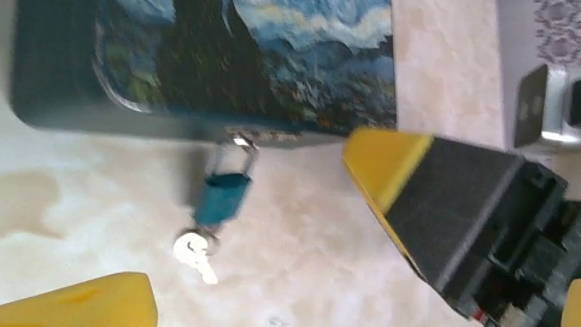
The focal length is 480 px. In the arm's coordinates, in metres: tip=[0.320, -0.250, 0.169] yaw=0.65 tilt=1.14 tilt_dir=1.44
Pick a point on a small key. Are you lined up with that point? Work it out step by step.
Small key: at (191, 246)
Going straight down, the gripper lands at: (12, 272)
Gap right in the image ≈ 0.078 m
Gap up in the image ≈ 0.010 m
Image right, in the arm's axes = (cos(yaw), sin(yaw)) = (cos(0.65), sin(0.65)) = (0.796, 0.605)
Image up, in the arm's axes = (-sin(yaw), cos(yaw)) = (-0.605, 0.796)
Move = gap right · image right + gap up · image up = 0.078 · (0.796, 0.605) + 0.010 · (-0.605, 0.796) = (0.056, 0.055) m
Goal = tip + move = (0.320, -0.250) + (0.056, 0.055) = (0.376, -0.195) m
Distance to move = √(0.056² + 0.055²) = 0.078 m
Lined up (within 0.02 m)? 0.078 ≥ 0.02, so no
